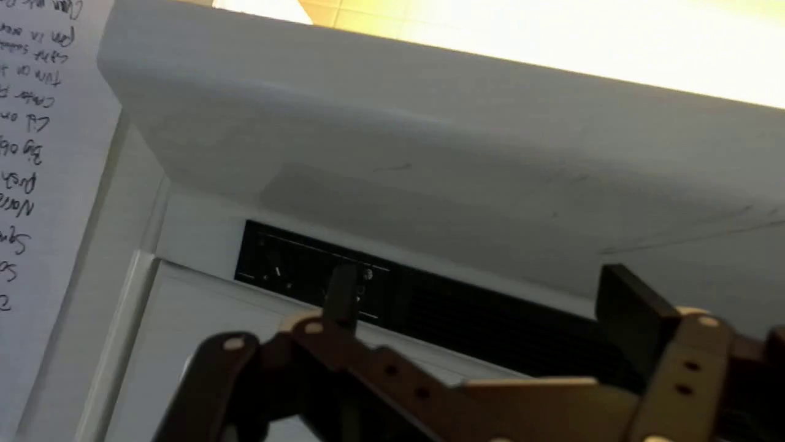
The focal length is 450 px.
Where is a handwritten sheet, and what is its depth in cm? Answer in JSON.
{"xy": [43, 185], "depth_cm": 41.4}
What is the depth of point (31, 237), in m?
0.41
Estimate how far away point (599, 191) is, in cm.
19.2
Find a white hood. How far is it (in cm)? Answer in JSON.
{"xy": [429, 141], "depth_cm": 20.1}
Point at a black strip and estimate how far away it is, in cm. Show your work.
Pixel: (423, 301)
Edges: (433, 343), (451, 280)
Apparent size = √((451 − 433)² + (343 − 280)²) = 66 px
True size ≈ 4.9 cm
Distance from the camera = focal length × true size / apparent size = 450 × 4.9 / 66 = 33.4 cm
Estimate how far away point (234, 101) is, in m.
0.23
